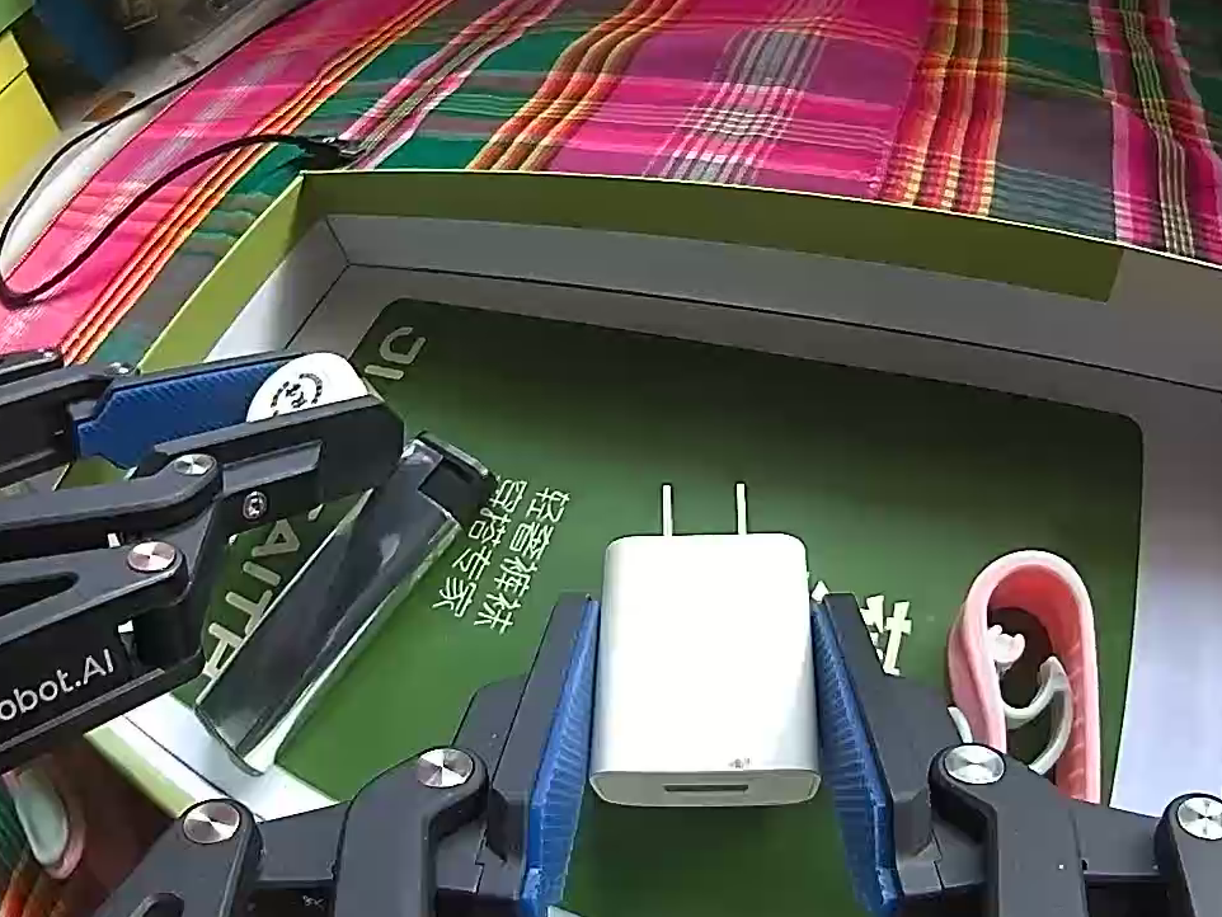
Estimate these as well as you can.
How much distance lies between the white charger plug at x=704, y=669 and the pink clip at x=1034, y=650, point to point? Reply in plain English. The white charger plug at x=704, y=669 and the pink clip at x=1034, y=650 are 5.2 centimeters apart.
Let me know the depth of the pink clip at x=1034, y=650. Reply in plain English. Measured from the camera, the pink clip at x=1034, y=650 is 11.2 centimeters away.
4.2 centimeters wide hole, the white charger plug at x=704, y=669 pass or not yep
